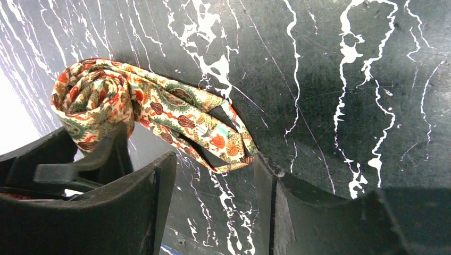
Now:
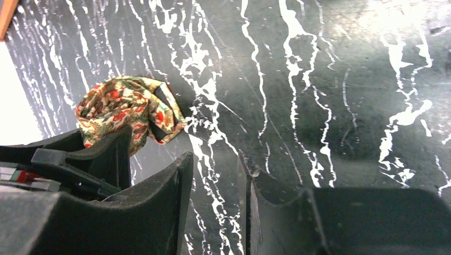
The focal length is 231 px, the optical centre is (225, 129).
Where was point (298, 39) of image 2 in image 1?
[364, 8]
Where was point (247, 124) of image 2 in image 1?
[270, 118]
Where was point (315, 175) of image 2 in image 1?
[354, 187]
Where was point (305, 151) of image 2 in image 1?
[346, 160]
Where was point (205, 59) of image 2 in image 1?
[216, 27]
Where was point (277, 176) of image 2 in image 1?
[305, 180]
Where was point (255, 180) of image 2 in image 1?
on the gripper
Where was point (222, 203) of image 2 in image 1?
[231, 197]
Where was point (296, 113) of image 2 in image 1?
[341, 113]
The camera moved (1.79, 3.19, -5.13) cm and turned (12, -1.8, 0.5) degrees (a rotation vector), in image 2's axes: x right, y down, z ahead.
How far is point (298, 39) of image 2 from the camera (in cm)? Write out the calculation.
Same point in image 1: (364, 8)
Lens distortion: small
Without the rotation = (364, 8) rotated by (-12, 1.8, -0.5) degrees = (361, 62)
Shift in x = 361 - 298 = 63 px
Pixels from centre = 361 - 225 = 136 px
Depth = (focal length * move right - pixels from centre * move ahead) / shift = (231 * 1.79 - 136 * (-5.13)) / 63 = (413.49 - (-697.68)) / 63 = 1111.17 / 63 = 17.6 cm
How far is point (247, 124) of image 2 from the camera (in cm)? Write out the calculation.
Same point in image 1: (270, 118)
Lens distortion: small
Without the rotation = (270, 118) rotated by (-12, 1.8, -0.5) degrees = (278, 166)
Shift in y = 166 - 124 = 42 px
Pixels from centre = 166 - 129 = 37 px
Depth = (focal length * move down - pixels from centre * move ahead) / shift = (231 * 3.19 - 37 * (-5.13)) / 42 = (736.89 - (-189.81)) / 42 = 926.7 / 42 = 22.1 cm
